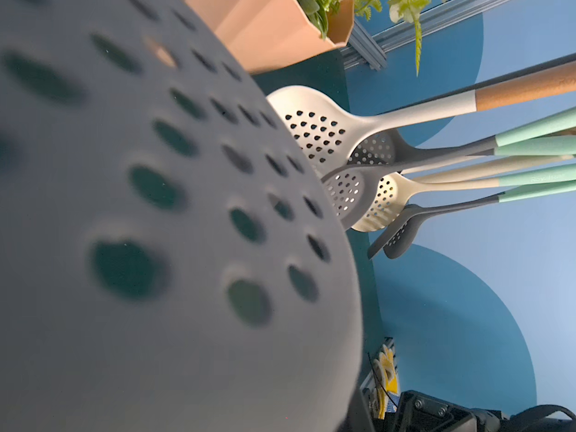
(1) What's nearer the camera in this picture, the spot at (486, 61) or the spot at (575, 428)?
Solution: spot at (575, 428)
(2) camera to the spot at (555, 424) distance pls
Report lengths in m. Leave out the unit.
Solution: 0.278
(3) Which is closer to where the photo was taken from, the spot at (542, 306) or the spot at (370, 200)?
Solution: spot at (370, 200)
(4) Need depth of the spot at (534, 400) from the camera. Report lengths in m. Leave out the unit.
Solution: 0.648
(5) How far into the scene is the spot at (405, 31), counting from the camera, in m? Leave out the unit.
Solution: 0.685
